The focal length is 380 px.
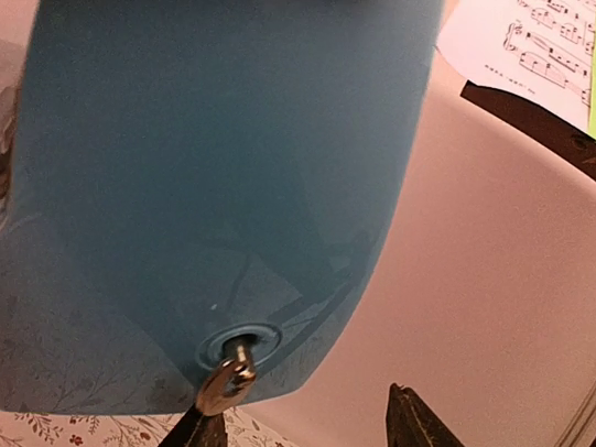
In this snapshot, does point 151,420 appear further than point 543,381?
No

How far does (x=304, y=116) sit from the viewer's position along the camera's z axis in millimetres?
52

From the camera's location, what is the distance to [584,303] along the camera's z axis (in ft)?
1.86

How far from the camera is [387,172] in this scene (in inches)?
2.55

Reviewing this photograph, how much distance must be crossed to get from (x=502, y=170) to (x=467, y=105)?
0.14 m

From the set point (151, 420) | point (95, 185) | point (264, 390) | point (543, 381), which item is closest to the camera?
point (95, 185)

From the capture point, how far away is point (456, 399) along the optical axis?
592 millimetres

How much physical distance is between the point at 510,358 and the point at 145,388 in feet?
2.27

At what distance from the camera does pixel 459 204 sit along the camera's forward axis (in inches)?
24.37

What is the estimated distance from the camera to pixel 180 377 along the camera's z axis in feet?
0.26

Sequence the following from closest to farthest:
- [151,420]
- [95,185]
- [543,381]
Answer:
[95,185] < [151,420] < [543,381]

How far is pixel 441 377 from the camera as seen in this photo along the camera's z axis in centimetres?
60.0

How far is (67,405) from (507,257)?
679 millimetres

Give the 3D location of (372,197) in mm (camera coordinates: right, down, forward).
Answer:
(14, -5, 67)

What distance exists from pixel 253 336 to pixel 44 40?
6.8cm

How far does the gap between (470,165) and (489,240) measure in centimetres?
13.8

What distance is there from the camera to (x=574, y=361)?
0.56 meters

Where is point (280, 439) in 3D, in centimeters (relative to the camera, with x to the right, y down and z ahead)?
(-3.2, 38.9, 59.9)

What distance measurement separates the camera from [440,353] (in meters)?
0.60

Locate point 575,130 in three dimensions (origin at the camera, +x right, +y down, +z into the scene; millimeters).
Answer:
(108, -36, 115)

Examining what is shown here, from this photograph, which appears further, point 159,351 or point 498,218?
point 498,218

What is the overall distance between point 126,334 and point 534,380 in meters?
0.75

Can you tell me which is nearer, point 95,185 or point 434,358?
point 95,185
